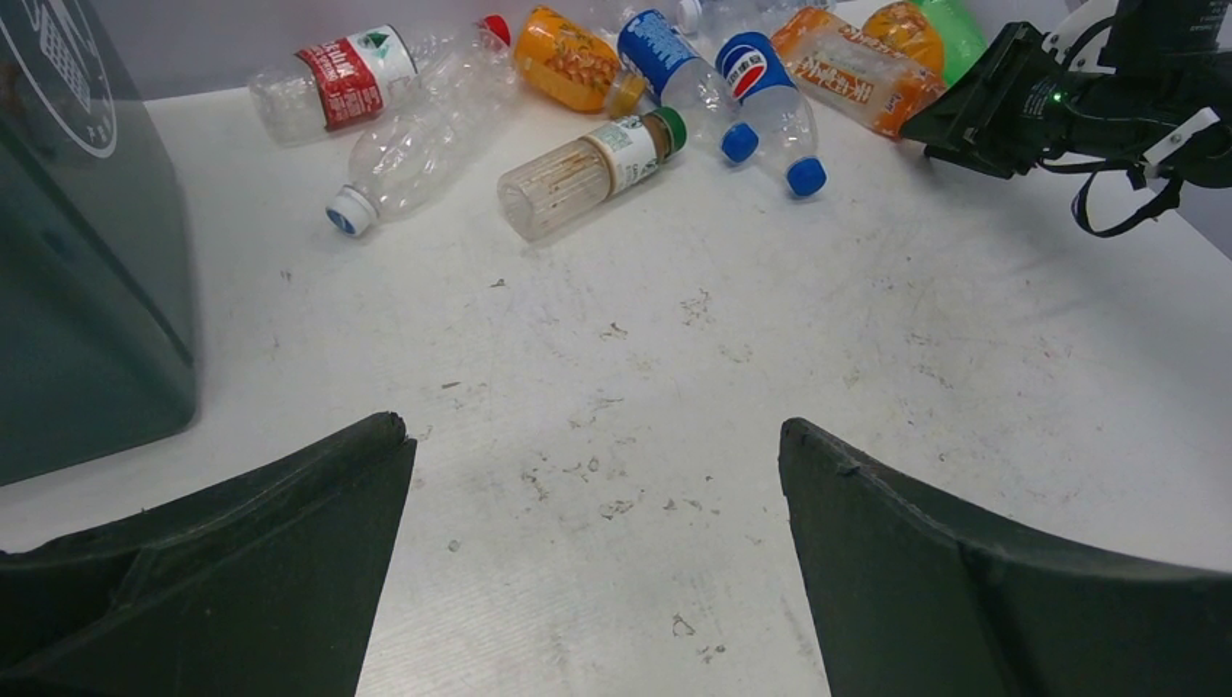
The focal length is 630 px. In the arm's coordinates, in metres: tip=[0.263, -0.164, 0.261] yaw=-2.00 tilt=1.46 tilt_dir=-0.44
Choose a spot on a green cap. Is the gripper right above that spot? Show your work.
Green cap: at (664, 112)
Spot straight below the gripper: (550, 623)
Error right in the picture ≈ 0.066 m
Error up in the picture ≈ 0.396 m
Picture right, in the arm's axes = (cos(yaw), sin(yaw)) = (cos(-2.00), sin(-2.00)) = (-0.416, -0.909)
Picture up, in the arm's axes = (-sin(yaw), cos(yaw)) = (0.909, -0.416)
Move = error right × picture right + error up × picture up = 0.066 × (-0.416, -0.909) + 0.396 × (0.909, -0.416) = (0.333, -0.225) m
Goal = tip + move = (0.263, -0.164) + (0.333, -0.225) = (0.596, -0.389) m
Length of the move = √(0.333² + (-0.225)²) = 0.402 m
Lined up (within 0.02 m)? 0.402 ≥ 0.02, so no
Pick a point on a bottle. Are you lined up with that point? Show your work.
Bottle: at (592, 167)
Spot straight below the gripper: (550, 623)
Error right in the picture ≈ 0.008 m
Error up in the picture ≈ 0.321 m
Picture right, in the arm's axes = (cos(yaw), sin(yaw)) = (cos(-2.00), sin(-2.00)) = (-0.416, -0.909)
Picture up, in the arm's axes = (-sin(yaw), cos(yaw)) = (0.909, -0.416)
Move = error right × picture right + error up × picture up = 0.008 × (-0.416, -0.909) + 0.321 × (0.909, -0.416) = (0.288, -0.141) m
Goal = tip + move = (0.263, -0.164) + (0.288, -0.141) = (0.551, -0.305) m
Length of the move = √(0.288² + (-0.141)²) = 0.321 m
Lined up (within 0.02 m)? 0.321 ≥ 0.02, so no
